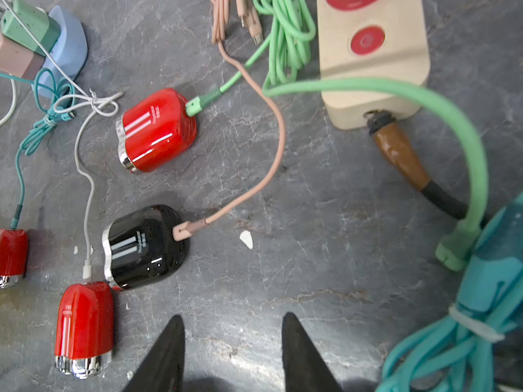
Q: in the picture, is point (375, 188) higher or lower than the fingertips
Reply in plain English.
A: Point (375, 188) is higher in the picture.
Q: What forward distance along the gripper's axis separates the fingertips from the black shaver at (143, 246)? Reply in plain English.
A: Approximately 7.9 cm.
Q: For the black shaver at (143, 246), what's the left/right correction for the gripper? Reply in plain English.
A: Probably 6.2 cm to the left.
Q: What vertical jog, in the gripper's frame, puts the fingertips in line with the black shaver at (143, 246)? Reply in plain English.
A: Go 2.5 cm down.
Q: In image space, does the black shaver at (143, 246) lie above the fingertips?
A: Yes.
